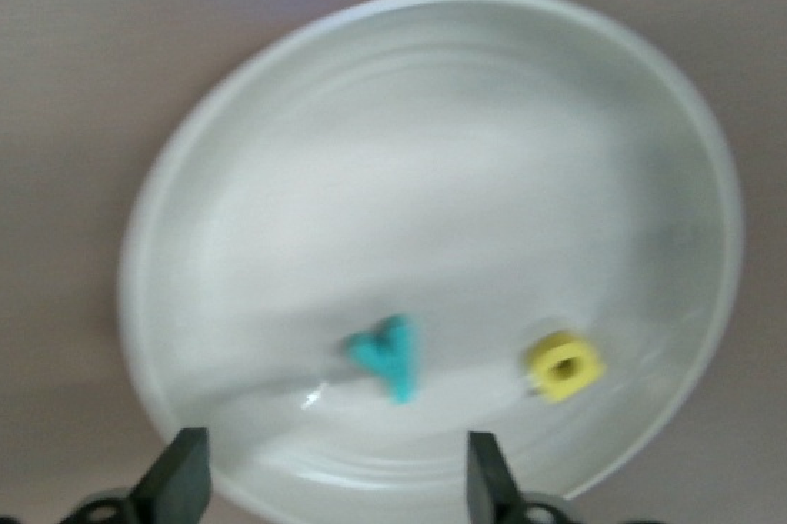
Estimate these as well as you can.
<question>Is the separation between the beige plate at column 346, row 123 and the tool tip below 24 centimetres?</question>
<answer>yes</answer>
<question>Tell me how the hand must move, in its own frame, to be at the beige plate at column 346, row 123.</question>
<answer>right by 0.1 centimetres, then up by 9.8 centimetres, then forward by 1.7 centimetres</answer>
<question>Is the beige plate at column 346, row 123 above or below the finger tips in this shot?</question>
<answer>above</answer>
